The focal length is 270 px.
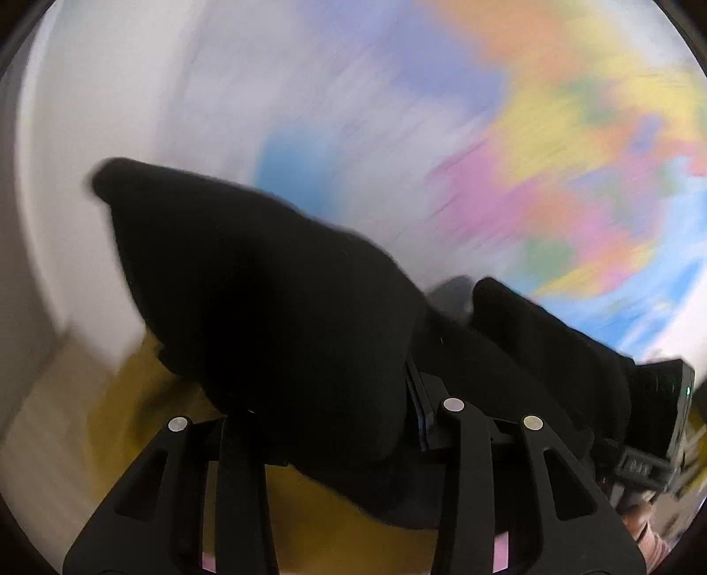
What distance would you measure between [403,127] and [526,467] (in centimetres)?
26.6

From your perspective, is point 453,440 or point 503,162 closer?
point 453,440

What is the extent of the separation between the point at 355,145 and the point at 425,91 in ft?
0.293

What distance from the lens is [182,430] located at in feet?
0.199

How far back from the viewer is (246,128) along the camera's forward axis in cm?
24.7

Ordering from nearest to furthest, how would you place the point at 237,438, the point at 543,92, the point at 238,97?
the point at 237,438
the point at 543,92
the point at 238,97

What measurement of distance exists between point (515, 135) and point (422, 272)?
185 millimetres

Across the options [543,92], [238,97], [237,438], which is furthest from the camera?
[238,97]

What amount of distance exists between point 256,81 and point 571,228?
388 millimetres

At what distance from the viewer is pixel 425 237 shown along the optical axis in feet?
0.926

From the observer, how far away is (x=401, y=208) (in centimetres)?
27.0

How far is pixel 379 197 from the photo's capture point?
26.8 centimetres

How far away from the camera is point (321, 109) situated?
0.228 metres

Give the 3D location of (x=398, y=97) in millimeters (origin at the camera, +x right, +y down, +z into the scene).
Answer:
(42, -176, 211)

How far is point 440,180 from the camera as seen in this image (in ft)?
0.811

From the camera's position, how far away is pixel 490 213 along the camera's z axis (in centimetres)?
25.4

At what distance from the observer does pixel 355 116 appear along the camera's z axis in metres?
0.228

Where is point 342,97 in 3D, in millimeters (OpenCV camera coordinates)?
(-11, -181, 218)

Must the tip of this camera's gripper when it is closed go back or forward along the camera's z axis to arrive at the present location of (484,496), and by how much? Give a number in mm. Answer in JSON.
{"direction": "back", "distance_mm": 89}

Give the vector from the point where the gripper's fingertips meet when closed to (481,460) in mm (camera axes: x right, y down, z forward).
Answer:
(32, 10, -77)

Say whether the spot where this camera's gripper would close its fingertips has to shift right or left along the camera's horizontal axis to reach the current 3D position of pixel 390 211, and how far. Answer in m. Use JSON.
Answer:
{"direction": "right", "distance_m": 0.037}

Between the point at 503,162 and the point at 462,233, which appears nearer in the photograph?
the point at 503,162

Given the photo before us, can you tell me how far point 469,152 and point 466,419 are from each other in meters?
0.243

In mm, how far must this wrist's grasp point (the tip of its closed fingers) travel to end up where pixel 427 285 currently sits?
204

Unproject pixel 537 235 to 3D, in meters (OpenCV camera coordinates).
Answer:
(0.206, -0.057, 0.254)

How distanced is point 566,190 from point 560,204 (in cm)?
1.8
